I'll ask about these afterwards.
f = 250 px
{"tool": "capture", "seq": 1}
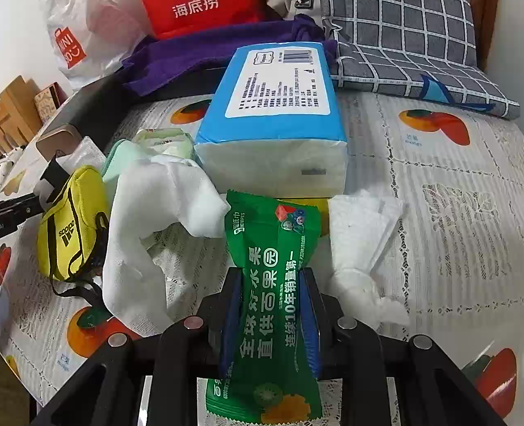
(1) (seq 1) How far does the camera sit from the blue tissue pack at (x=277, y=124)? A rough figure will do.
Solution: About 5 inches.
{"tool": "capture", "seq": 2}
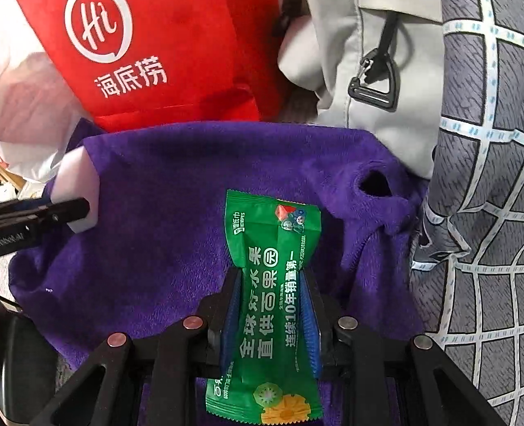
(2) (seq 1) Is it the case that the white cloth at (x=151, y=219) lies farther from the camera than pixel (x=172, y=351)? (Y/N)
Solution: Y.
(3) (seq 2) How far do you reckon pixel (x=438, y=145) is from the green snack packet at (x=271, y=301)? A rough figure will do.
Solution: About 4 inches.
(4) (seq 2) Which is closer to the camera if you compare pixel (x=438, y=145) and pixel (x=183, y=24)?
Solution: Pixel (x=438, y=145).
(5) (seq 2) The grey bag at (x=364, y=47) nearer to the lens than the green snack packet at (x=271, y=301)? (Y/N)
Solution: N.
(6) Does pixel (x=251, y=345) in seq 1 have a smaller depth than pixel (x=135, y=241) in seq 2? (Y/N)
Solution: Y.
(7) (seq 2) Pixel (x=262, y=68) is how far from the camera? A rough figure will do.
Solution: About 7 inches.
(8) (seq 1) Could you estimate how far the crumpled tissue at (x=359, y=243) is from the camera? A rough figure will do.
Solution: About 6 inches.
